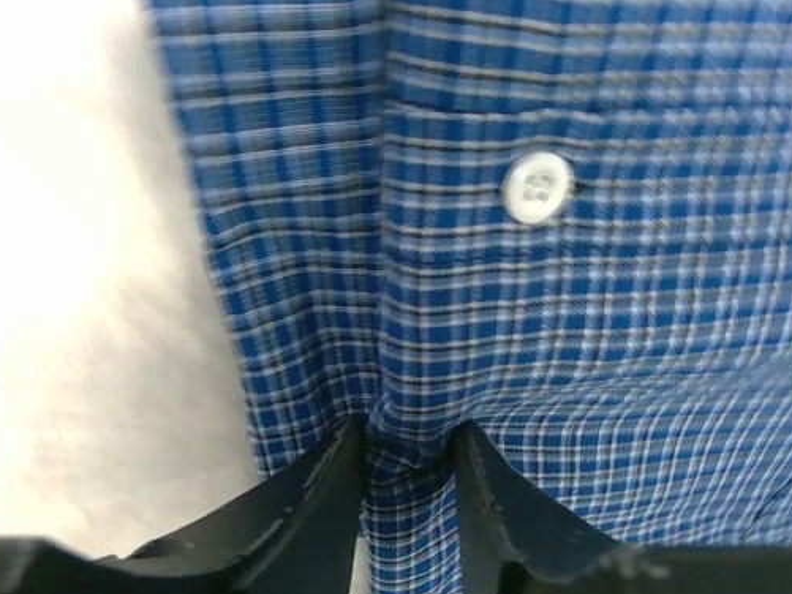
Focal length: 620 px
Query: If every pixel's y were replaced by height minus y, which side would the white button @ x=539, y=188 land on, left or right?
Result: right
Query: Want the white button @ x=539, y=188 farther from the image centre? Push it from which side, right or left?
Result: left
